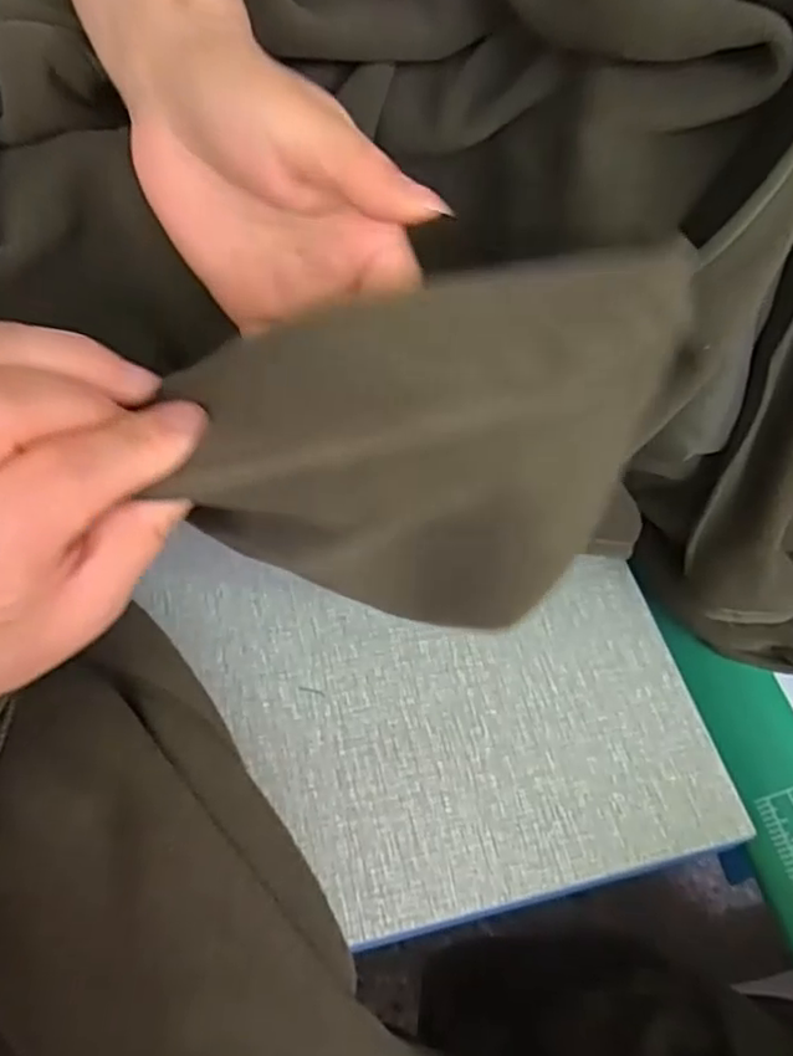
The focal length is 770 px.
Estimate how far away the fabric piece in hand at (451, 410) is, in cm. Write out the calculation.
Edge pixels: (142, 493), (655, 413)
Physical size ~ 16.0 cm
Apparent size = sqrt((655 - 142)**2 + (493 - 413)**2) = 519 px
Depth = focal length * physical size / apparent size = 770 * 16.0 / 519 = 23.7 cm
